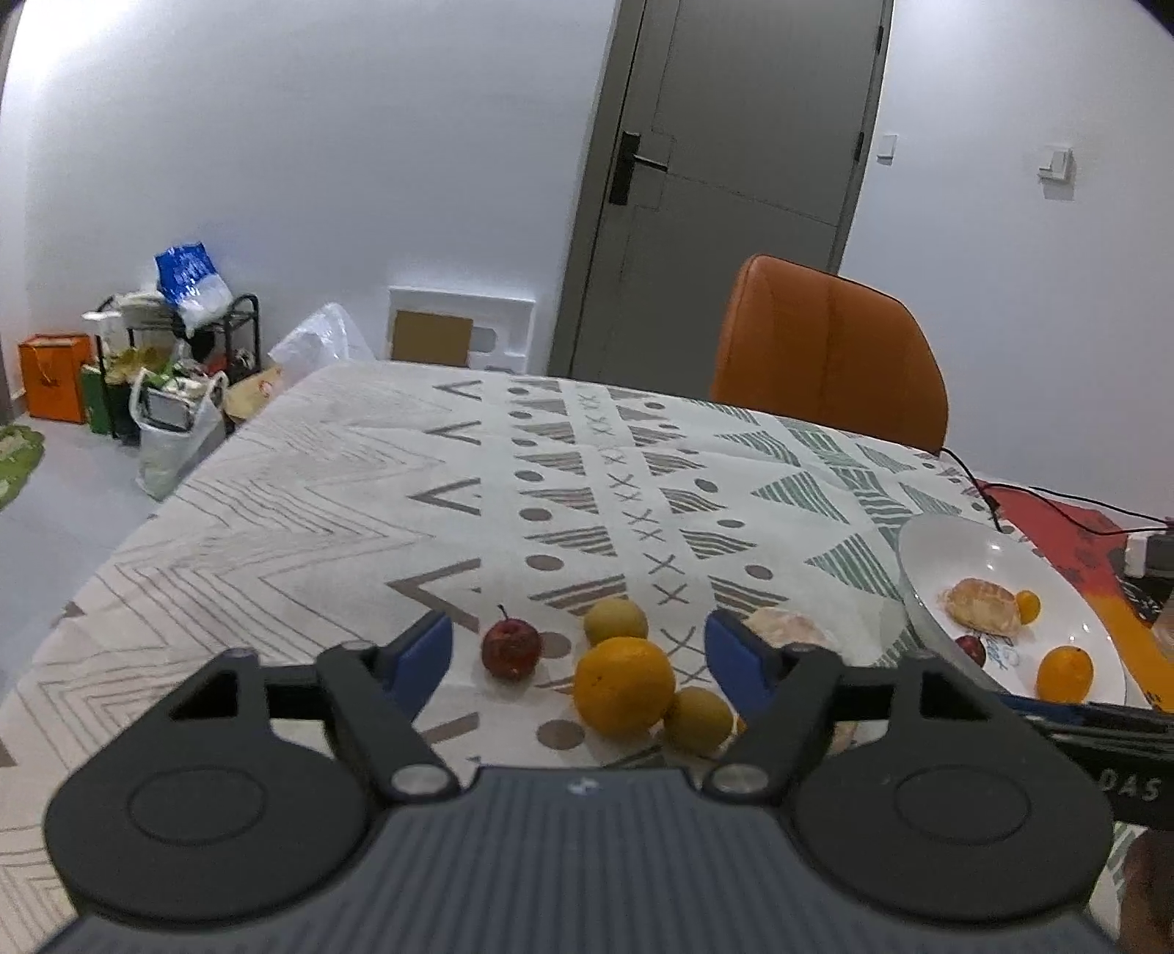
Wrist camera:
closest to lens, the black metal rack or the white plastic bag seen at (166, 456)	The white plastic bag
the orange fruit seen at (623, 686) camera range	7.3 inches
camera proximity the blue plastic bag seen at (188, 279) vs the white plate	The white plate
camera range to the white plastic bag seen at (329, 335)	54.9 inches
